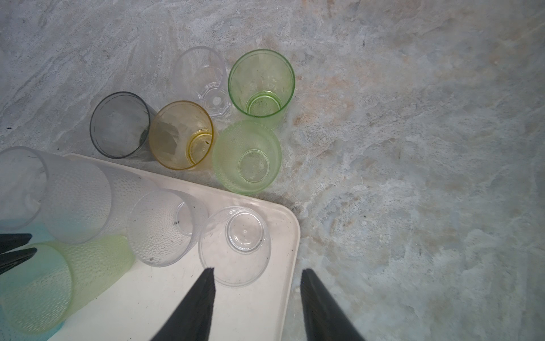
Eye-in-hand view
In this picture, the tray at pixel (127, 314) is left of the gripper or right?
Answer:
That's left.
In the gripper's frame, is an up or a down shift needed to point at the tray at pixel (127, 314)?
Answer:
In the tool frame, pointing straight at the tray at pixel (127, 314) requires the gripper to move down.
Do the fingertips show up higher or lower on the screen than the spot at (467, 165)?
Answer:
In the image, the fingertips appear lower than the spot at (467, 165).
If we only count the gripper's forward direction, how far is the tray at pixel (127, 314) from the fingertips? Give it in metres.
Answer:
0.095 m or so.
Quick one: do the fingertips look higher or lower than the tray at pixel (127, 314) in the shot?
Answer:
The fingertips are higher in the shot.
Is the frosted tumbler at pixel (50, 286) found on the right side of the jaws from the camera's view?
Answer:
No.
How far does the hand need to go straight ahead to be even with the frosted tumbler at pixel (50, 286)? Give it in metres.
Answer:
About 0.055 m.
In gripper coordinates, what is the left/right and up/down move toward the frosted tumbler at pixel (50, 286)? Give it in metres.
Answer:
It's 0.195 m left and 0.085 m down in the gripper's frame.
